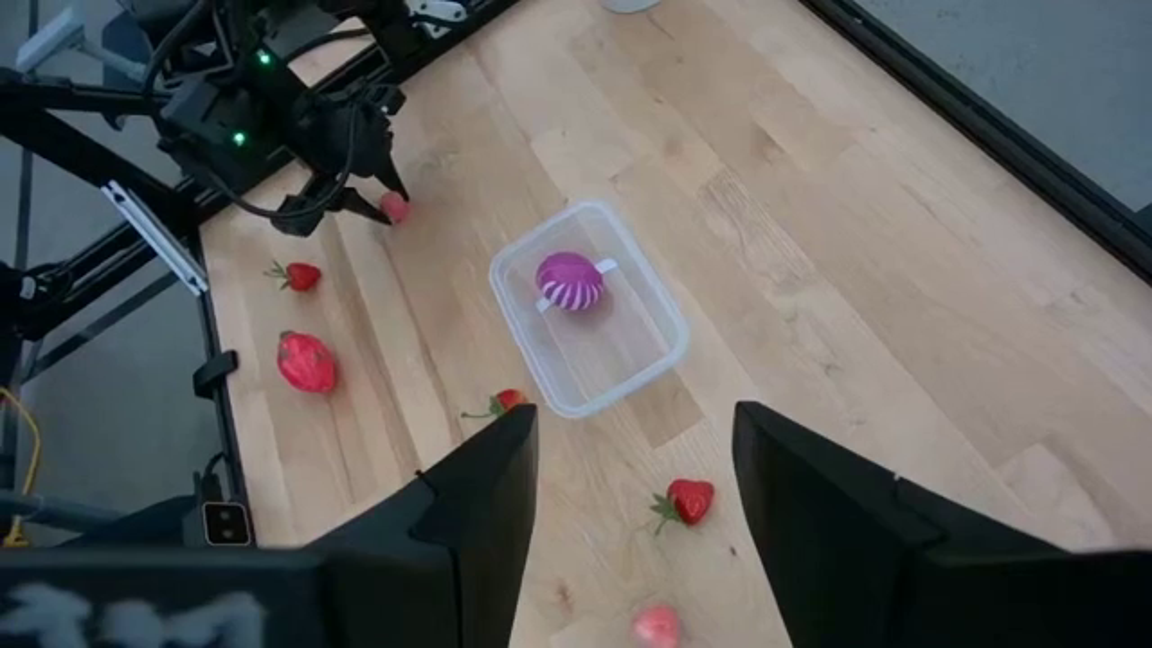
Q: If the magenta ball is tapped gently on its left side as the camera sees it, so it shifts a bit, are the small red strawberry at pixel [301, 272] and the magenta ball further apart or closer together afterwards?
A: further apart
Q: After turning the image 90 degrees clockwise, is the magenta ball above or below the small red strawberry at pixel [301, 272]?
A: below
